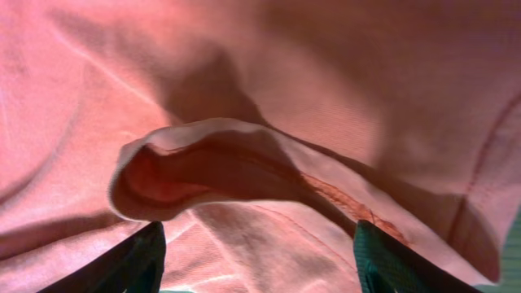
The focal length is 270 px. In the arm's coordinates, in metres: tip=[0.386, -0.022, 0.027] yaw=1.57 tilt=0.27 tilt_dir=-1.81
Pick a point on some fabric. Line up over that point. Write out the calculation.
Fabric: at (368, 85)
Spot straight below the gripper: (275, 197)
Error right in the image ≈ 0.033 m
Error up in the image ≈ 0.052 m
Image right, in the arm's axes = (cos(yaw), sin(yaw)) = (cos(1.57), sin(1.57)) = (0.001, 1.000)
Image up, in the arm's axes = (-sin(yaw), cos(yaw)) = (-1.000, 0.001)
Move = error right × image right + error up × image up = 0.033 × (0.001, 1.000) + 0.052 × (-1.000, 0.001) = (-0.052, 0.033) m
New position = tip + move = (0.386, -0.022) + (-0.052, 0.033) = (0.334, 0.011) m
Length of the move = √((-0.052)² + 0.033²) = 0.062 m
Already lined up (within 0.02 m)? 0.062 ≥ 0.02, so no
